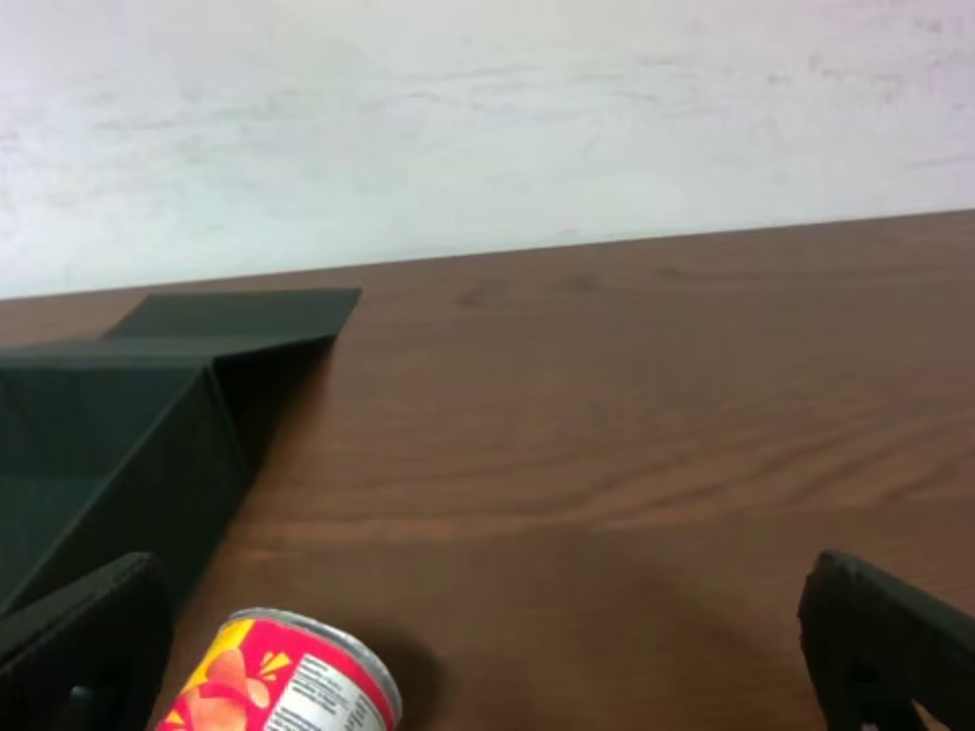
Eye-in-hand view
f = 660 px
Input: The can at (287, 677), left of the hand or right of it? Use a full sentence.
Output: With the gripper as reference, the can at (287, 677) sits to the left.
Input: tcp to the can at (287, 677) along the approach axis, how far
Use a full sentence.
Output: Counting only the direction the gripper points, the can at (287, 677) is ahead of the jaw tips by 2.5 in.
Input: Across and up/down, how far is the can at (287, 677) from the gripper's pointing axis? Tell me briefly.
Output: It's 2.2 in left and 3.6 in down.
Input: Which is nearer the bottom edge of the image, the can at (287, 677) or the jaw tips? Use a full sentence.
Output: The can at (287, 677) is closer to the bottom edge than the jaw tips.
